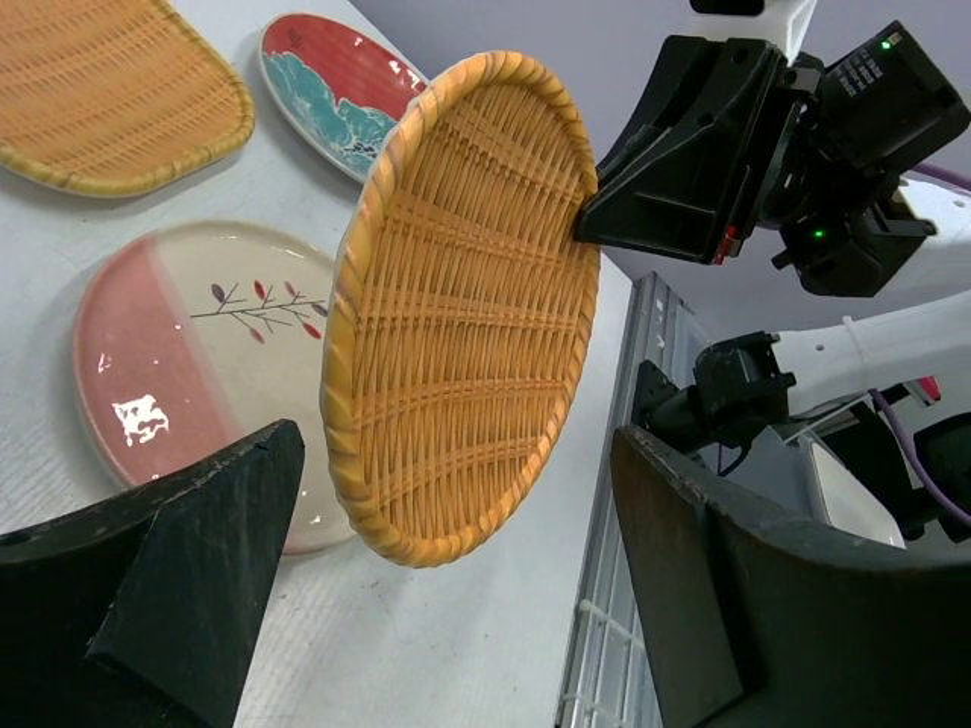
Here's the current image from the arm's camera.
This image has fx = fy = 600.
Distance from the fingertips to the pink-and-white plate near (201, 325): 0.243 m.
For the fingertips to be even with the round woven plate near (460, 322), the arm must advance 0.067 m.
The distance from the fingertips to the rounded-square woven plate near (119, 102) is 0.376 m.
